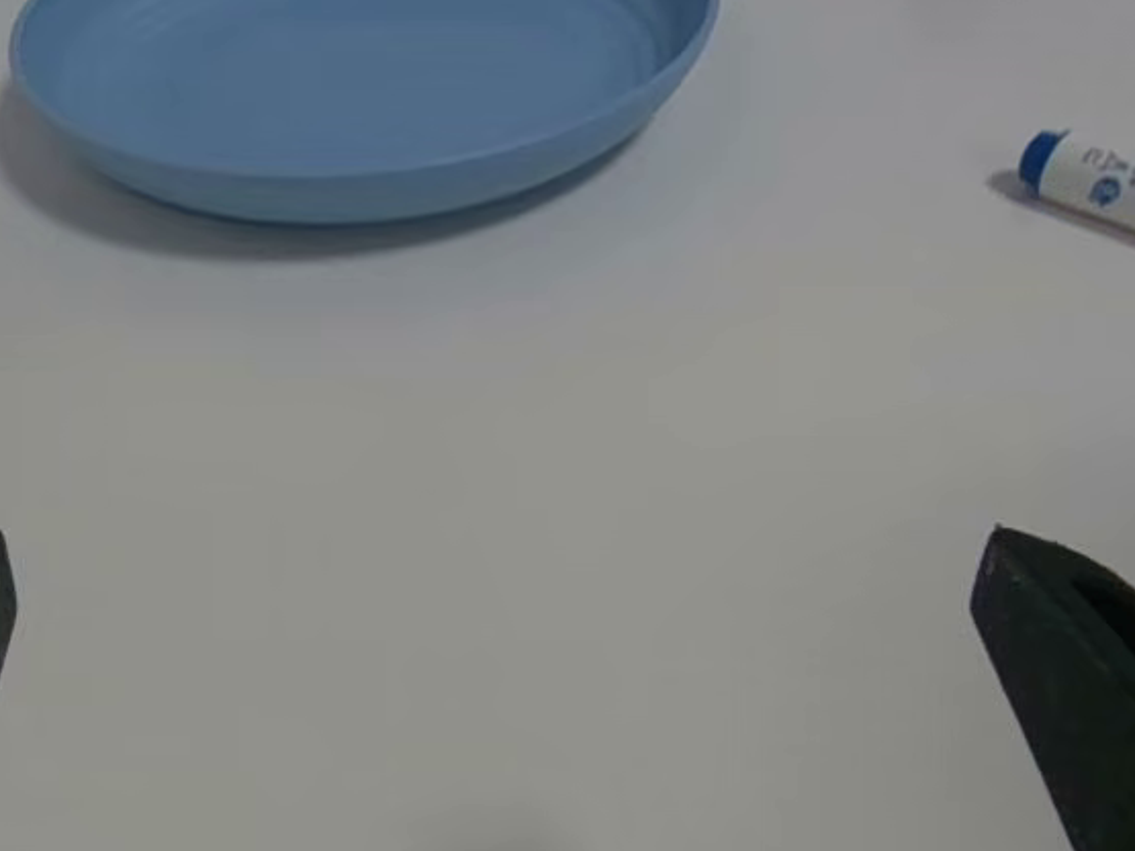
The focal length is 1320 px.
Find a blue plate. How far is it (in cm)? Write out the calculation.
Location: (362, 46)
Endpoints: (11, 48), (700, 48)
Apparent span = 700 - 11 = 689 px
Actual span: about 19.0 cm
Depth = focal length * actual span / apparent span = 1320 * 19.0 / 689 = 36.4 cm
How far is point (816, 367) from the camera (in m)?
0.29
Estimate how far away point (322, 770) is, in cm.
22.3
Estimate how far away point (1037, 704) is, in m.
0.11
